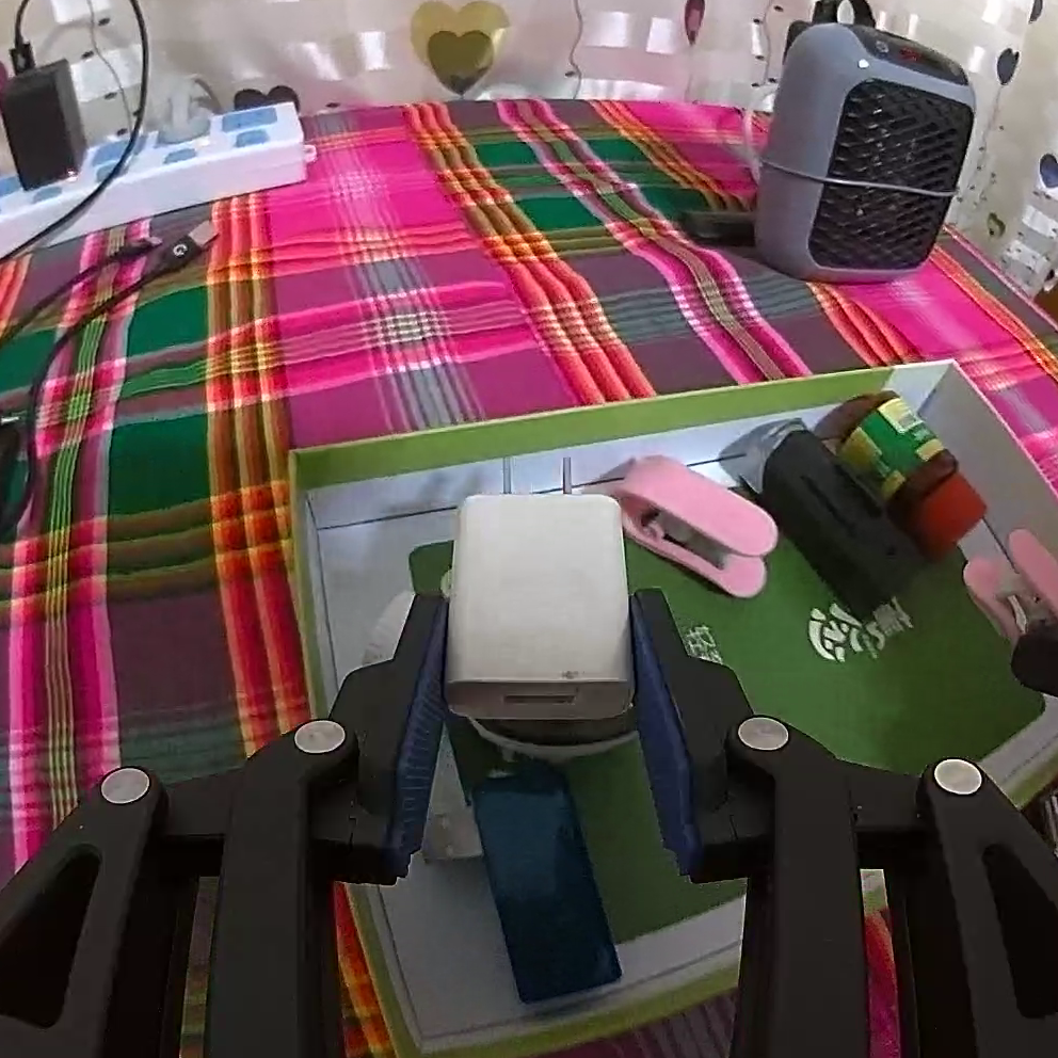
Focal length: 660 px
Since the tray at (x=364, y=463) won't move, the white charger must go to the left in the image to meet it.
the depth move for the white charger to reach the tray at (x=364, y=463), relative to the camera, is farther
